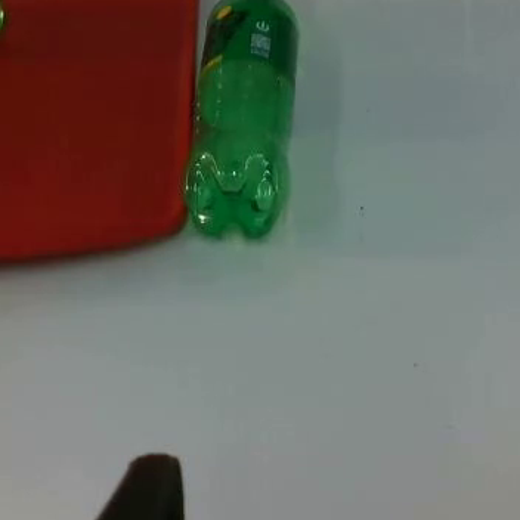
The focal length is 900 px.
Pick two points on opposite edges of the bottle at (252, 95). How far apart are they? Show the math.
Real size ≈ 5.6 cm
Endpoints: (198, 89), (292, 100)
Size in pixels = √((292 - 198)² + (100 - 89)²) = 95 px
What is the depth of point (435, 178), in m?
0.539
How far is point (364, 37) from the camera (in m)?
0.631
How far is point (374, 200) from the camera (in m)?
0.530
